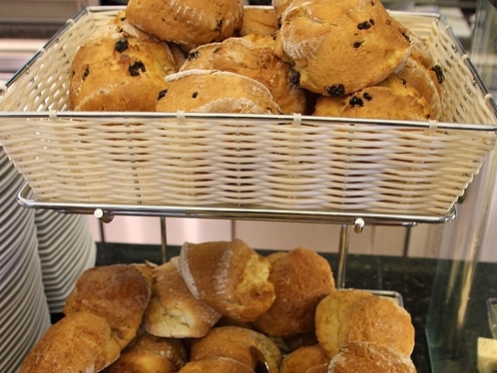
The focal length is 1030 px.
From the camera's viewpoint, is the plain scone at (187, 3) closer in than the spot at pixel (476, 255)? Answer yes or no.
yes

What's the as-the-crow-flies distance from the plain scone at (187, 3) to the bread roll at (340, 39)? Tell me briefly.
My estimate is 0.140 m.

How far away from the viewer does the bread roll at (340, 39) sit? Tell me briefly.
Its depth is about 0.703 m.

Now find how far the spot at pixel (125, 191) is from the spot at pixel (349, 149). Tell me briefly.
It comes to 0.155 m.

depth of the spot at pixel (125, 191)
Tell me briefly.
I'd estimate 0.706 m.

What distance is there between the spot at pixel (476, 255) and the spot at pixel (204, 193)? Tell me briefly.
Straight line: 0.356 m.

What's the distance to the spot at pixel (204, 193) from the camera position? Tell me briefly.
The camera is 0.704 m from the spot at pixel (204, 193).

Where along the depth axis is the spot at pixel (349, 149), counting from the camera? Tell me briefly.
The camera is 0.673 m from the spot at pixel (349, 149).

